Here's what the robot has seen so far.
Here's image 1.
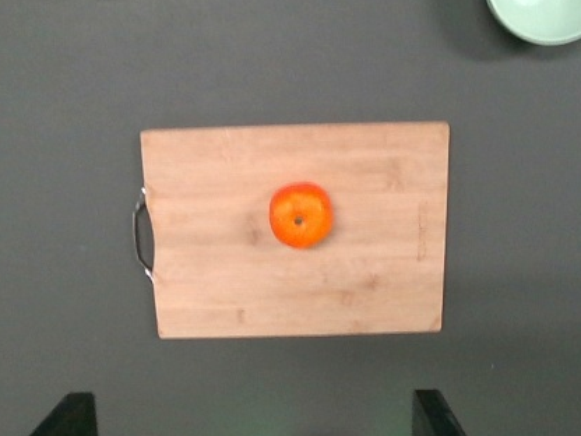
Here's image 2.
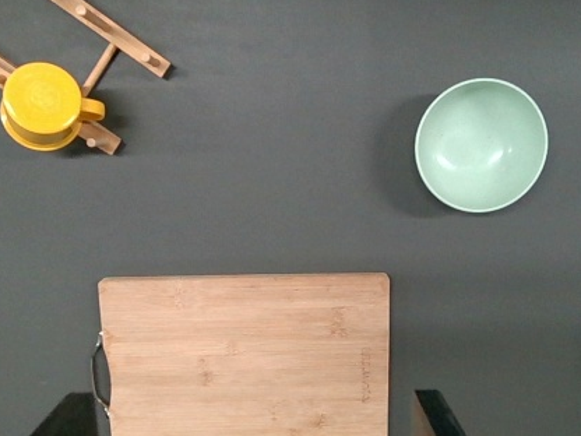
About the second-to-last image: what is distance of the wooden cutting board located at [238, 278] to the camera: 614 mm
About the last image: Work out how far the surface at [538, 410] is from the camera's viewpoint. 648 mm
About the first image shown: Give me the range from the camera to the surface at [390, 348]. 646 mm
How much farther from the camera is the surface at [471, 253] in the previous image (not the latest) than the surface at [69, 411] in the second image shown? 486 mm
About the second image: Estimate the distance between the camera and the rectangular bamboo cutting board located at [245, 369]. 628 mm
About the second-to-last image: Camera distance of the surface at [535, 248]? 621 mm
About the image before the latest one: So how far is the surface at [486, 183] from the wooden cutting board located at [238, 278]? 299 mm
